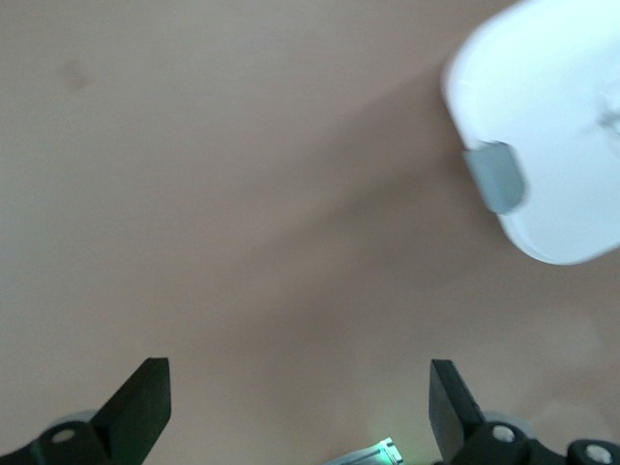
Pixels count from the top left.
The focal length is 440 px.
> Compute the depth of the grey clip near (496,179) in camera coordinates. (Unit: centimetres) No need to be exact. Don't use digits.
Thirty-nine centimetres.
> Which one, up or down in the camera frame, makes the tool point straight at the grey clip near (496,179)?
Up.
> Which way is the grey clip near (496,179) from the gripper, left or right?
Right.
